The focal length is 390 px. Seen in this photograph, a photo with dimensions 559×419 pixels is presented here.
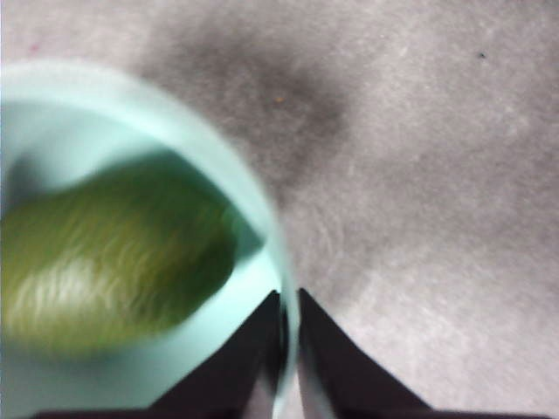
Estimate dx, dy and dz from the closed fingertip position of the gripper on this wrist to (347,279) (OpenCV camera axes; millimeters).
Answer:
(23, -2, 31)

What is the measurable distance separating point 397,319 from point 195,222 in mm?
89

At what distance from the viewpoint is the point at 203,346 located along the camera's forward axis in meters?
0.136

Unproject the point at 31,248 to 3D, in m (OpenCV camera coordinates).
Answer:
(-0.069, 0.011, 0.107)

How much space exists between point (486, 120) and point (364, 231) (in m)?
0.056

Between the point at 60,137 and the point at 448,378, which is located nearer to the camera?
the point at 60,137

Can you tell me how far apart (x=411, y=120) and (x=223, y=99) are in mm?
68

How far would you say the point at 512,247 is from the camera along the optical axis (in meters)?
0.140

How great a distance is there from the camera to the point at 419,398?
69mm

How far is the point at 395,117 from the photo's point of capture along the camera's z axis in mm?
137

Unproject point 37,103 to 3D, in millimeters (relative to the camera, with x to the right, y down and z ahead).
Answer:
(-79, -33, 126)

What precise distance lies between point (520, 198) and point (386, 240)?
0.154 ft

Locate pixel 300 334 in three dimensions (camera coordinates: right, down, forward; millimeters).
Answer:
(4, 32, 99)

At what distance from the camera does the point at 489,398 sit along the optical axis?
0.155 meters

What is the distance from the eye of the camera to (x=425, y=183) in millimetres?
141

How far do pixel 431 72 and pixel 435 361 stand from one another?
0.357 ft

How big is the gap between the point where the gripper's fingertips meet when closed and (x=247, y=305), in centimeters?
2.0

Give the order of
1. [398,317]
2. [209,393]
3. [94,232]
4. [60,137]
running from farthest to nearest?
[398,317] > [60,137] > [94,232] > [209,393]

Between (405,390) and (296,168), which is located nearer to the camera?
(405,390)

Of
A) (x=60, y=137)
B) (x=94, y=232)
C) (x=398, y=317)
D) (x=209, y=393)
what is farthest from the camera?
(x=398, y=317)

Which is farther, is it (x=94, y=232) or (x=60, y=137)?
(x=60, y=137)

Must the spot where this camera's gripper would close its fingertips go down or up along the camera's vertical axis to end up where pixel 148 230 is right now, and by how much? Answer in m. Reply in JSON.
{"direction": "up", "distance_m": 0.023}

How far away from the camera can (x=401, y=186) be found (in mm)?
142

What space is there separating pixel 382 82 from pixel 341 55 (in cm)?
1.7

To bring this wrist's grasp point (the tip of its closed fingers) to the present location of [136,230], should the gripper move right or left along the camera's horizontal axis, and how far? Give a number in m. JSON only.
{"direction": "left", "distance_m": 0.042}

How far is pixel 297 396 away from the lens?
0.558ft

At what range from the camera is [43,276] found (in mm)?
106
